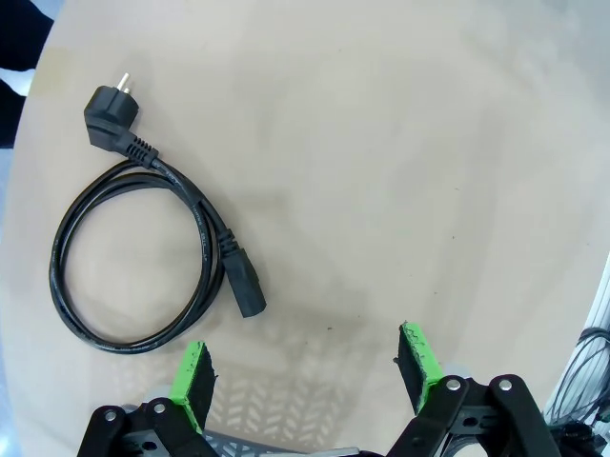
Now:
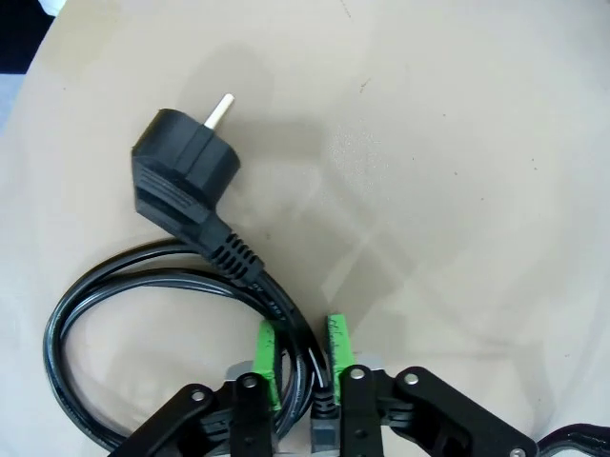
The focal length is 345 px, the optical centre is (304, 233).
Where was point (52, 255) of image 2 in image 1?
[50, 207]
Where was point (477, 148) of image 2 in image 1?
[281, 51]
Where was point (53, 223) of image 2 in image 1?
[49, 186]
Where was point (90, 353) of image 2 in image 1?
[80, 272]
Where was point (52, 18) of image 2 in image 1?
[34, 70]
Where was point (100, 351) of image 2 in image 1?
[87, 267]
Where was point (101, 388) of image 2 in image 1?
[92, 302]
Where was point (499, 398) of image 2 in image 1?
[400, 235]
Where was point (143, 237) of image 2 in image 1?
[101, 171]
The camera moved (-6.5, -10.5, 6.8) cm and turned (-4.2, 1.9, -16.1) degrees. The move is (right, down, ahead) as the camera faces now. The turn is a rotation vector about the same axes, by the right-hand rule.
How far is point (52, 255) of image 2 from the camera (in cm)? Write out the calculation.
Same point in image 1: (50, 207)
Lens distortion: too large to triangulate
Depth ~ 14.6 cm
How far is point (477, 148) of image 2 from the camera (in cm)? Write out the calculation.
Same point in image 1: (281, 51)
Lens distortion: too large to triangulate
Depth ~ 14.2 cm
